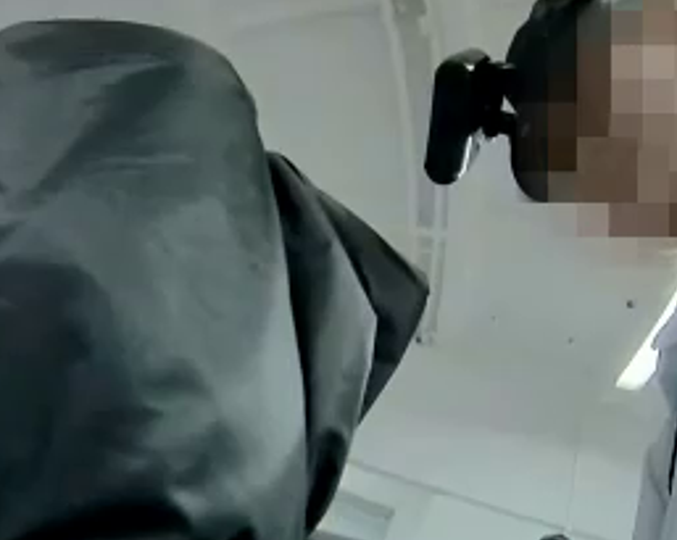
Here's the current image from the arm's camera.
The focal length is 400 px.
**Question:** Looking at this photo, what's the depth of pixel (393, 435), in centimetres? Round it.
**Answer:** 360 centimeters

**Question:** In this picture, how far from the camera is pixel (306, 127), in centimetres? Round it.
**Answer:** 298 centimeters

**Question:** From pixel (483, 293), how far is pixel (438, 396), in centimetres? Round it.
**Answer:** 101 centimeters

